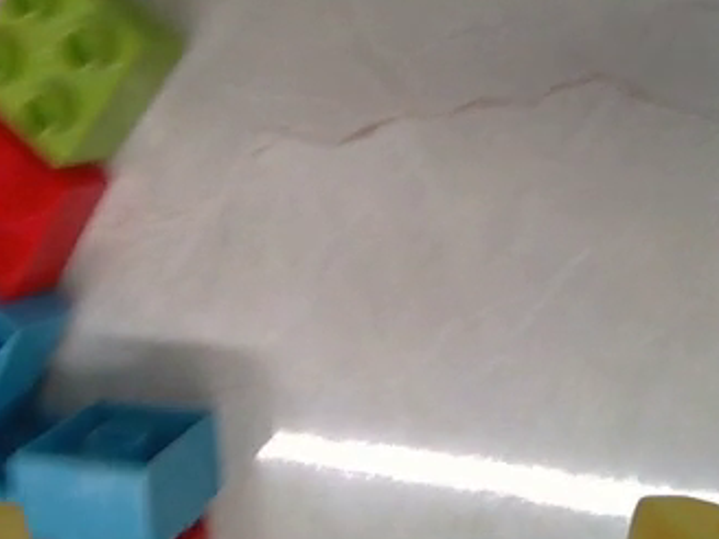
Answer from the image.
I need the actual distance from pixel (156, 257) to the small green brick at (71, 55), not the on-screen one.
About 1.9 inches, straight-line.
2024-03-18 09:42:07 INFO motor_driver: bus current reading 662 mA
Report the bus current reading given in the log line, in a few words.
662 mA
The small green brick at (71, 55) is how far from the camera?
The small green brick at (71, 55) sits about 6.4 inches away.
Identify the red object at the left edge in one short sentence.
It is a red toy building brick.
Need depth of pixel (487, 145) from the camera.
Approximately 6.5 inches.
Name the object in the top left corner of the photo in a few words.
A lime green toy brick
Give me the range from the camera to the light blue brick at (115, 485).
Around 6.6 inches.
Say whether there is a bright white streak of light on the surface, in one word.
Yes
